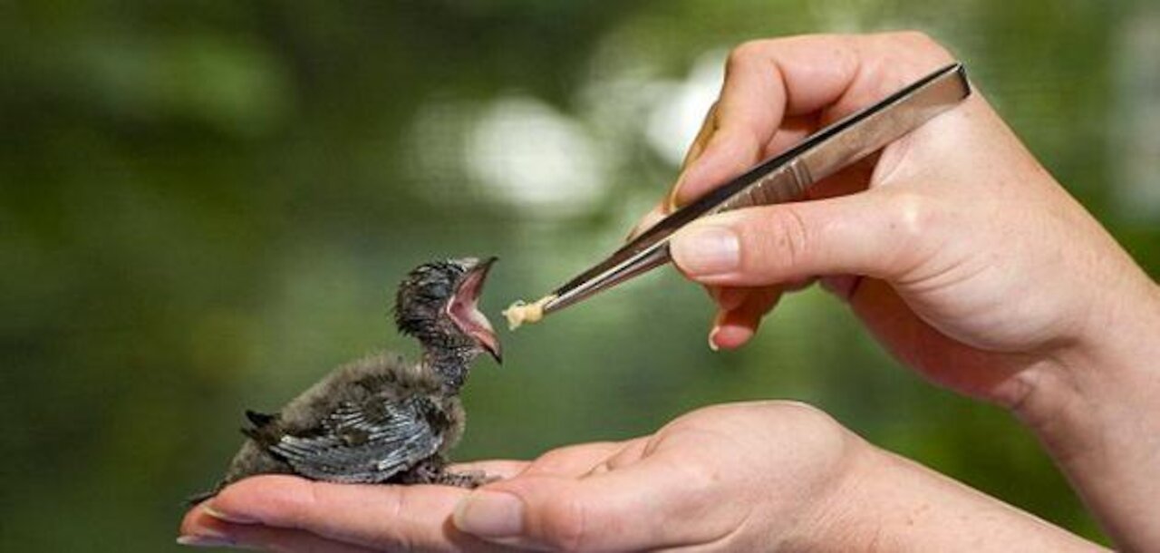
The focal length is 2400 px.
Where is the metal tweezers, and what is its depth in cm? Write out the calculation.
Position in the image: (779, 178)
Opposite edges: (543, 306), (964, 77)
Span in pixels = √((964 - 543)² + (306 - 77)²) = 479 px
Actual span ≈ 12.3 cm
Distance = focal length · actual span / span in pixels = 2400 · 12.3 / 479 = 61.6 cm
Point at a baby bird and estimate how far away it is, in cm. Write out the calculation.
Position in the image: (385, 396)
Opposite edges: (190, 501), (494, 260)
Span in pixels = √((494 - 190)² + (501 - 260)²) = 388 px
Actual span ≈ 9.8 cm
Distance = focal length · actual span / span in pixels = 2400 · 9.8 / 388 = 60.6 cm
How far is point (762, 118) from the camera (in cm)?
66.7
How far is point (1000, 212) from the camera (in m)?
0.626
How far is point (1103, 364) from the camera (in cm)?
65.6
